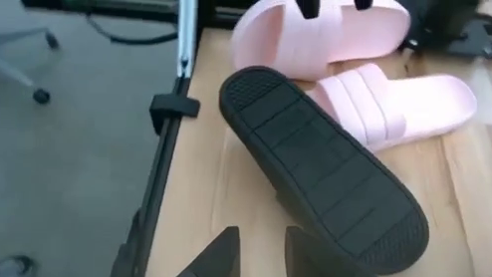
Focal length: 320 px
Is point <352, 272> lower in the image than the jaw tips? Yes.
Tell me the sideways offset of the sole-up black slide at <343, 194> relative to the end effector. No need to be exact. The sideways correction needed to align the end effector with the sole-up black slide at <343, 194> is 9 centimeters right.
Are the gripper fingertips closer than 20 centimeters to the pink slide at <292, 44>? no
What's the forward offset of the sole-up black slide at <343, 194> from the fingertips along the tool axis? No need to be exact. In the pointing direction, the distance still to close between the jaws and the sole-up black slide at <343, 194> is 18 centimeters.
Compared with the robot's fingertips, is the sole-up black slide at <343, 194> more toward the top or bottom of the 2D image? The sole-up black slide at <343, 194> is closer to the top edge than the robot's fingertips.
